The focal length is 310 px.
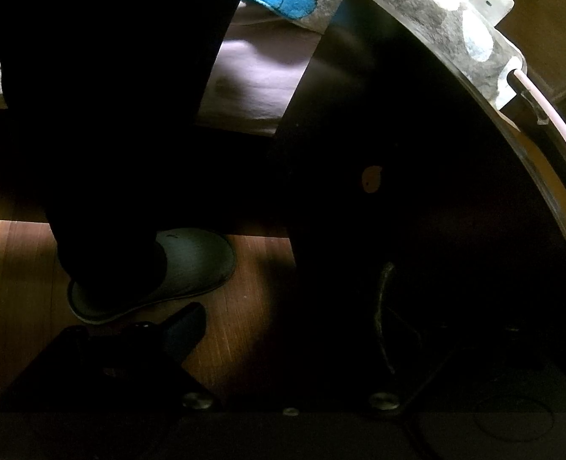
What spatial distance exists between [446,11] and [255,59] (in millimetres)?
245

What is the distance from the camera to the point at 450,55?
0.313 metres

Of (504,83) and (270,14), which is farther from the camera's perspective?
(504,83)

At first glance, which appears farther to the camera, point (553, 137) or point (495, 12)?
point (495, 12)

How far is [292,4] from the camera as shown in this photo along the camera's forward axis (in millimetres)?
216

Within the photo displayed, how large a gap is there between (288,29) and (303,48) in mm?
25

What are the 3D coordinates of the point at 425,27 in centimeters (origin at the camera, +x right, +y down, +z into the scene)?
(16.1, -23.5, 28.1)

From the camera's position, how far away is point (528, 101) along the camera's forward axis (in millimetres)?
261

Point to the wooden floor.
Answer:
(2, 279)

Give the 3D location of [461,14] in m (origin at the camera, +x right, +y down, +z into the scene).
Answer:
(0.222, -0.276, 0.282)

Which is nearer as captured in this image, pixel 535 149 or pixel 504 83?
pixel 535 149

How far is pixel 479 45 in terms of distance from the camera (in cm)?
31.1

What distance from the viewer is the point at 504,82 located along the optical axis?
1.194ft

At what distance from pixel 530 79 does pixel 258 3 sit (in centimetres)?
49.1

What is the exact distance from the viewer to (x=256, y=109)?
11.58 inches

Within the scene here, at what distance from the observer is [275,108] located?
11.69 inches

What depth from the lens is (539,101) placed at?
0.248 metres

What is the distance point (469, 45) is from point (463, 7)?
2.10 inches
